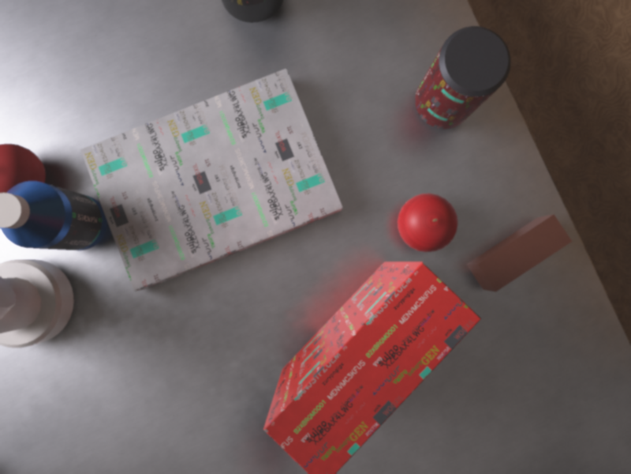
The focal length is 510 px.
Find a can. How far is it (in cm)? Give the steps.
Position in the image: (462, 77)
Endpoints: (438, 54), (484, 101)
Apparent size = sqrt((484 - 438)^2 + (101 - 54)^2) = 66 px
Real size: about 6.2 cm
Depth = focal length * real size / apparent size = 510 * 6.2 / 66 = 47.9 cm
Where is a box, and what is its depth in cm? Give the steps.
Position in the image: (365, 364)
Endpoints: (283, 448), (441, 280)
Apparent size = sqrt((441 - 283)^2 + (448 - 280)^2) = 231 px
Real size: about 16.5 cm
Depth = focal length * real size / apparent size = 510 * 16.5 / 231 = 36.4 cm
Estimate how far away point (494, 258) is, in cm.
53.3
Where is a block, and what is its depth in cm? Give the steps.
Position in the image: (519, 253)
Endpoints: (477, 280), (560, 225)
Apparent size = sqrt((560 - 477)^2 + (280 - 225)^2) = 100 px
Real size: about 10.4 cm
Depth = focal length * real size / apparent size = 510 * 10.4 / 100 = 53.0 cm
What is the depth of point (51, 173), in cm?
57.9
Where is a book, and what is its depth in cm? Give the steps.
Position in the image: (210, 180)
Endpoints: (107, 221), (314, 138)
Apparent size = sqrt((314 - 107)^2 + (221 - 138)^2) = 223 px
Real size: about 24.2 cm
Depth = focal length * real size / apparent size = 510 * 24.2 / 223 = 55.3 cm
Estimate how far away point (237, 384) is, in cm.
56.7
